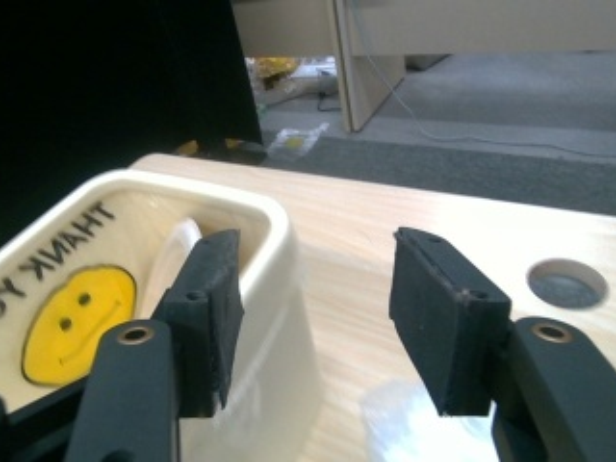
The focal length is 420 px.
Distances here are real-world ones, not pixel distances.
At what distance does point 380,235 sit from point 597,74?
76.30 inches

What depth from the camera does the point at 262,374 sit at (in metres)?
0.19

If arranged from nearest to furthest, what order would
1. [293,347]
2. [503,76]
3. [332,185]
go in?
[293,347] < [332,185] < [503,76]

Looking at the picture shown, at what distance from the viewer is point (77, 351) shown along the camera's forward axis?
0.27 metres

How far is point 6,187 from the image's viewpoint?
3.598 feet

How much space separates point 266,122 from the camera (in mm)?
2064

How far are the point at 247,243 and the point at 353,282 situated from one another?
0.509 ft

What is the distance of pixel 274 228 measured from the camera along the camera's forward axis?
189mm

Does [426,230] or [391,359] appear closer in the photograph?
[391,359]

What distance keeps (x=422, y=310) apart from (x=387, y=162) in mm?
1573

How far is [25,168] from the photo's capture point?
1.13 m

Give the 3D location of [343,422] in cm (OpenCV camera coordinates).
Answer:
(2.3, 12.3, 27.0)

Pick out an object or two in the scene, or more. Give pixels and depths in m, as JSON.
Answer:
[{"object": "yellow smiley bag", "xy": [79, 308], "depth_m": 0.263}]

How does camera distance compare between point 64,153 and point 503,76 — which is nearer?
point 64,153

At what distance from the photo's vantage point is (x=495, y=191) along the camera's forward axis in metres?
1.39

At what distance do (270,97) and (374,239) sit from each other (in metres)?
2.05

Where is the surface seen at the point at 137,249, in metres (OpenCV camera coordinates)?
(-0.122, 0.013, 0.290)

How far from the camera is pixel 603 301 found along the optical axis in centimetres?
30.7
